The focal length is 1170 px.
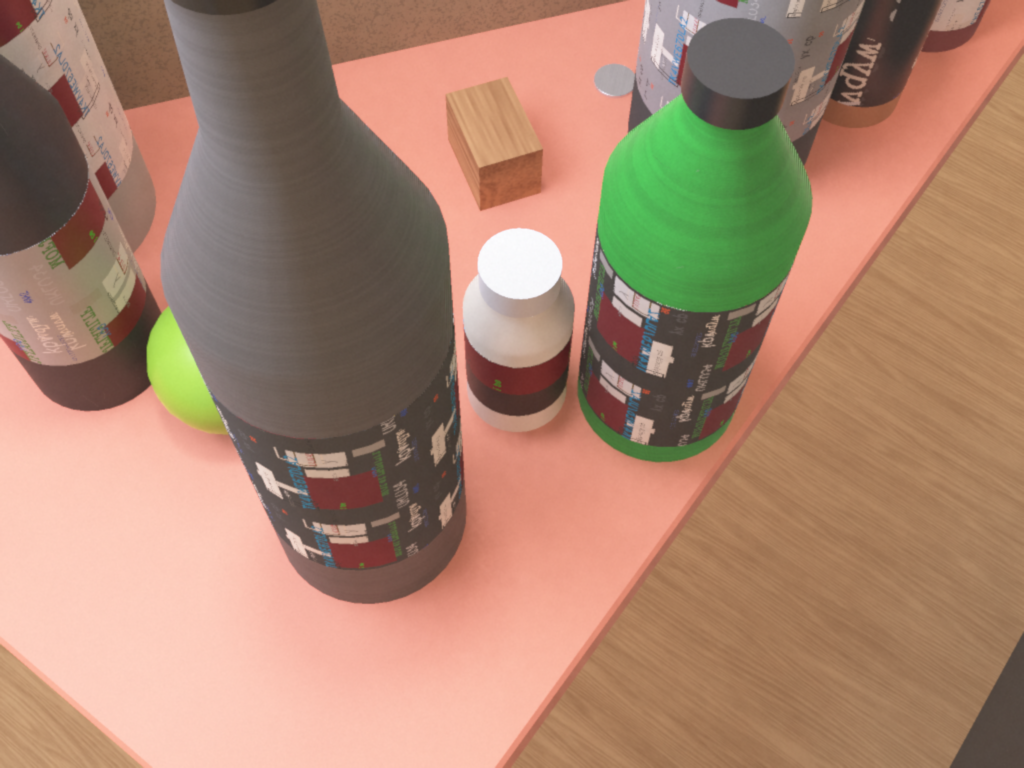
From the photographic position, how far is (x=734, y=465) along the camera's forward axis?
135.6cm

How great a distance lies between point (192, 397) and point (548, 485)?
5.73 inches

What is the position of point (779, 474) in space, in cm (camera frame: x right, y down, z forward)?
(30.8, 10.4, 135.1)

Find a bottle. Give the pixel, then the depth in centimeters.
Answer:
(693, 249), 35.9 centimeters

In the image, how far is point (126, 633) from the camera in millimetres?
450

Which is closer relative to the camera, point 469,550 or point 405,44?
point 469,550

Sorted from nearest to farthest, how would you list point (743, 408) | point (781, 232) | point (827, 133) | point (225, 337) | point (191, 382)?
point (225, 337)
point (781, 232)
point (191, 382)
point (743, 408)
point (827, 133)

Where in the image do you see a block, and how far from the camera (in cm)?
(494, 143), 52.4 cm

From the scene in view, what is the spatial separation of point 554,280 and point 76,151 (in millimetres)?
169

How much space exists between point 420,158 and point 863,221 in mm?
210

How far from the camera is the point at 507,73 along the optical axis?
585mm

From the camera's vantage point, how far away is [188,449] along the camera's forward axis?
48.7cm

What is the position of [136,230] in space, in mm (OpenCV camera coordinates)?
(-169, -69, 527)

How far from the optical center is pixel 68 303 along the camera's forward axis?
0.43m

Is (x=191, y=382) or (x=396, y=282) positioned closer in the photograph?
(x=396, y=282)

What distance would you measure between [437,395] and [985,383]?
47.99 inches

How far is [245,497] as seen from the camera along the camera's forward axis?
1.565ft

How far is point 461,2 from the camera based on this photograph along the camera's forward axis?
576mm

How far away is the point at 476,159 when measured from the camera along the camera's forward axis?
0.52 m
